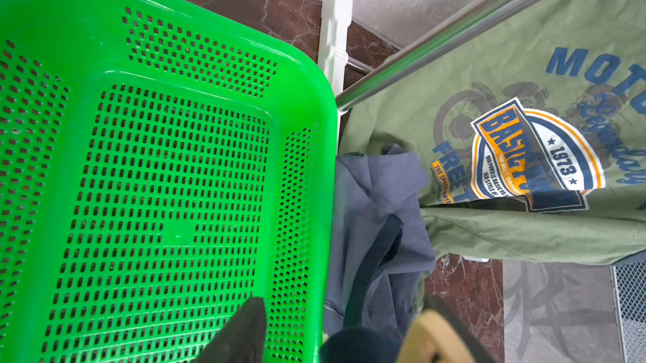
Q1. How far to go forward till I'm level with the green basket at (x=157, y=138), in cm? Leave out the unit.
A1. 19.2

Q2. The green basket: left or right of the hand?
A2. left

